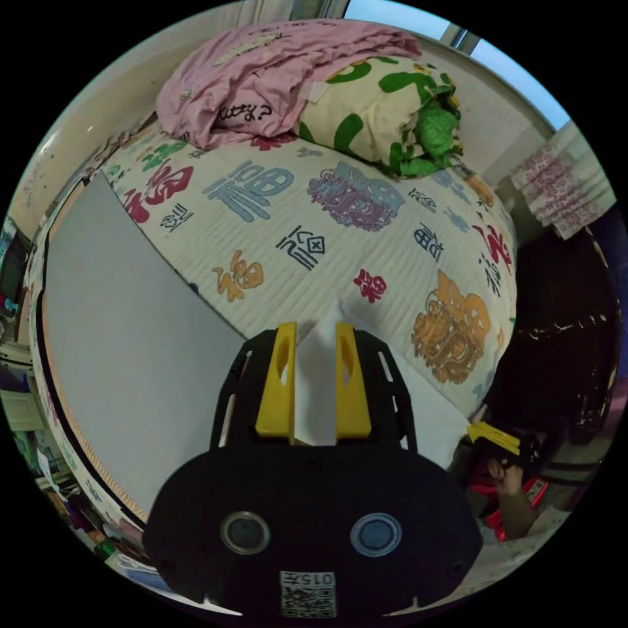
Q: Which of point (193, 393) or point (238, 203) is the shorter distance from the camera?
A) point (193, 393) B) point (238, 203)
A: A) point (193, 393)
Q: Which of point (315, 359) or point (234, 214) is the shorter distance from the camera?
A) point (315, 359) B) point (234, 214)
A: A) point (315, 359)
Q: Which of point (163, 299) or point (466, 282) is the shorter distance from the camera?
A) point (466, 282) B) point (163, 299)
A: B) point (163, 299)
